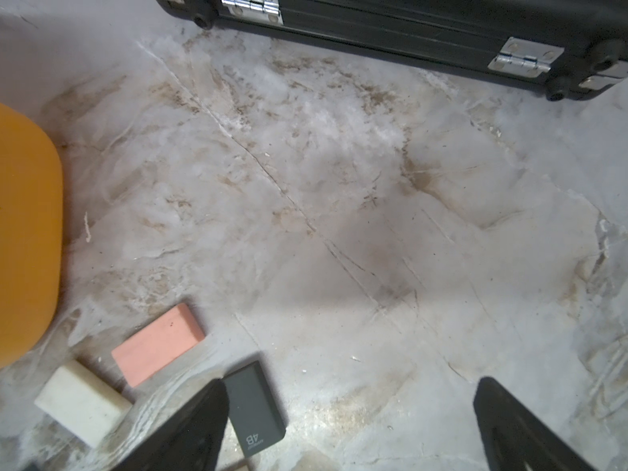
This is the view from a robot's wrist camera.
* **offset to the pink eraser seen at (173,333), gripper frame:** 4.2 inches left, 1.2 inches down, 2.2 inches forward
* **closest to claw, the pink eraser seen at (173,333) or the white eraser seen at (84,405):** the pink eraser
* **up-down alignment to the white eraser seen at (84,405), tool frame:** 2.4 inches down
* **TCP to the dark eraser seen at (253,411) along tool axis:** 1.5 inches
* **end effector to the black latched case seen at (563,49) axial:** 4.6 inches
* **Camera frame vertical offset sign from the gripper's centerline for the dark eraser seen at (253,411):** down
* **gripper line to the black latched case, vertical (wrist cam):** 4.3 inches up
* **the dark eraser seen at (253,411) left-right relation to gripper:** left
